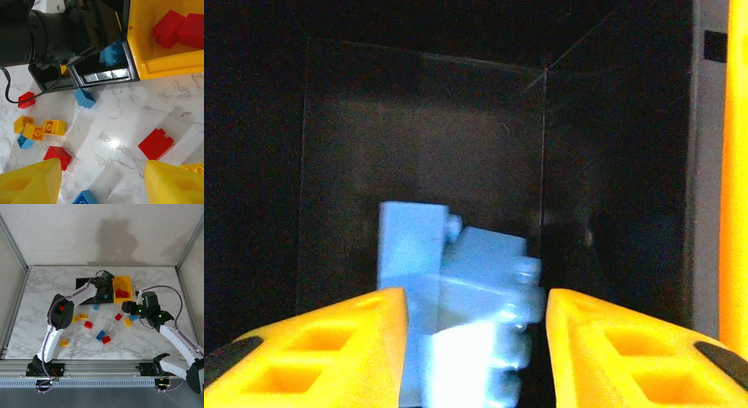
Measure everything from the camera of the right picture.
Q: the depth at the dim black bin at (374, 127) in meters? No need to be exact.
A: 0.13 metres
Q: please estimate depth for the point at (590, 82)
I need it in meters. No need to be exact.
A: 0.11 metres
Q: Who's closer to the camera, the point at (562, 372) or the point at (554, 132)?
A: The point at (562, 372)
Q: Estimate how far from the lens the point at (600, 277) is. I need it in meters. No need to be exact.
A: 0.11 metres
